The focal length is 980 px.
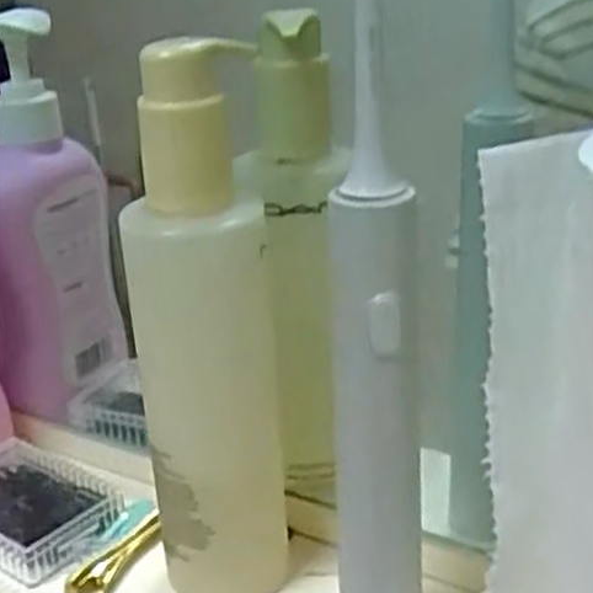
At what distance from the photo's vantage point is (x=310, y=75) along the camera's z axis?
1.205 feet

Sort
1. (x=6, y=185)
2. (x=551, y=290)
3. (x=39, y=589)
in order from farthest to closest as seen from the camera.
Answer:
(x=6, y=185)
(x=39, y=589)
(x=551, y=290)

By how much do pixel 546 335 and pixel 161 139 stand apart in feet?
0.446

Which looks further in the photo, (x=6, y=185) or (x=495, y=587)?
(x=6, y=185)

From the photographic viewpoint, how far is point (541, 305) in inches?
9.69

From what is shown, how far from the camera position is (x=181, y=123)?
0.303 metres

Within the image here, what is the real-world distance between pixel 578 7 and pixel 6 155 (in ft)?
1.537

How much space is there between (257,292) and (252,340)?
19 millimetres

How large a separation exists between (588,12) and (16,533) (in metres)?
0.569

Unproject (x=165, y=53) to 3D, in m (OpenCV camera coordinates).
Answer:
(-0.040, -0.074, 0.301)

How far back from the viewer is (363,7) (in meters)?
0.254

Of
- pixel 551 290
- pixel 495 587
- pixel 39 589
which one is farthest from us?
pixel 39 589

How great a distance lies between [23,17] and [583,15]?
0.440 metres

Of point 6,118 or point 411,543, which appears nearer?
point 411,543

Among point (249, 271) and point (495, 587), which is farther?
point (249, 271)

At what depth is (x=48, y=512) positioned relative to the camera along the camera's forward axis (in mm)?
392

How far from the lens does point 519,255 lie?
24.4 cm

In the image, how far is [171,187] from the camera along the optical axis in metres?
0.322

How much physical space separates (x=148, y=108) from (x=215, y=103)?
0.070 feet

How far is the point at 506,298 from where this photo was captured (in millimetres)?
245

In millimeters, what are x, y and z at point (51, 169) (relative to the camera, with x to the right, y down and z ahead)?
(-117, -61, 463)

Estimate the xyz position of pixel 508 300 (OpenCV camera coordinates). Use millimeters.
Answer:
(51, 1, 245)

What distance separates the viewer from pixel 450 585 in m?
0.363
